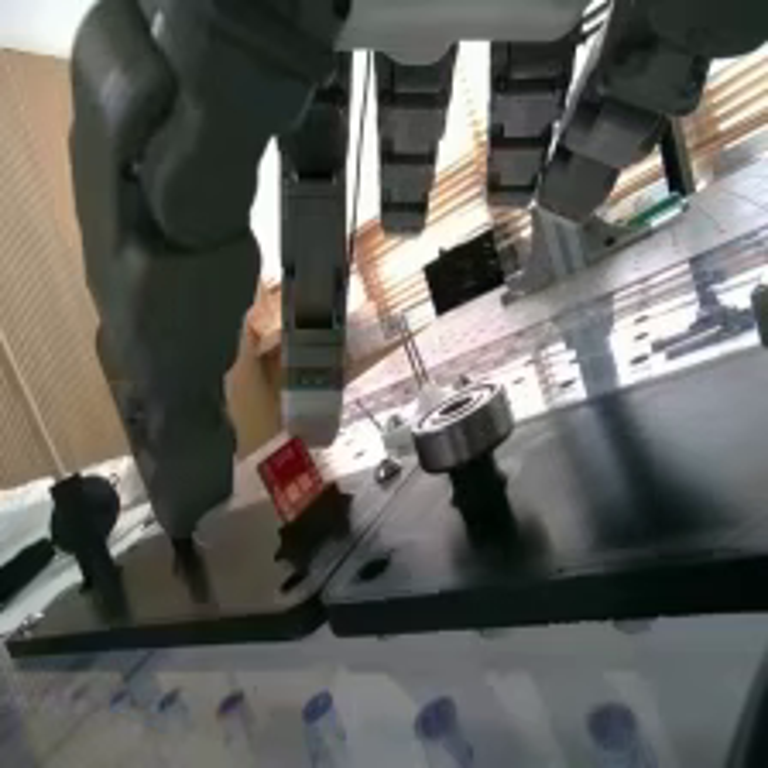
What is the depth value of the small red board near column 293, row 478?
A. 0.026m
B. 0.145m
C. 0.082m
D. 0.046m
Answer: B
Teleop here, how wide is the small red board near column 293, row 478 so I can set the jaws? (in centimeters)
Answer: 1.7cm
